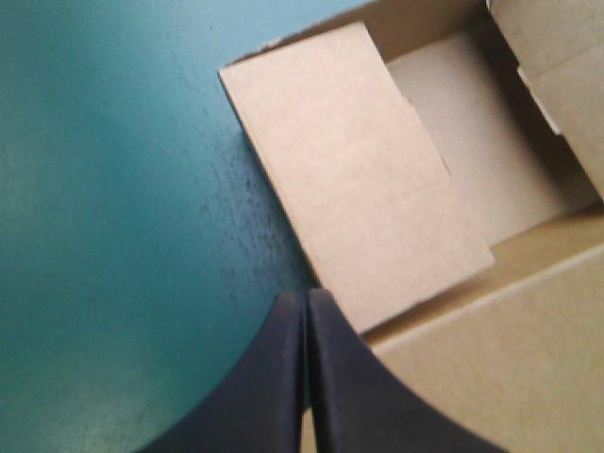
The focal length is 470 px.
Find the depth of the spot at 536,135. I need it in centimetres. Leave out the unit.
39.6
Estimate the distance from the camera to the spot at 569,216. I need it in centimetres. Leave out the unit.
36.7
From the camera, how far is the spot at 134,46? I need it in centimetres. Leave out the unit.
41.0
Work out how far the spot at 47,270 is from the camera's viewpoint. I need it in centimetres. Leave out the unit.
37.0
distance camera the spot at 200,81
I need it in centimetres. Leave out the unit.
40.4
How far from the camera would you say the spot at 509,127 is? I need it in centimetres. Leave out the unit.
39.7
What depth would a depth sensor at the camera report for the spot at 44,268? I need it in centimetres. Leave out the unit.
37.0
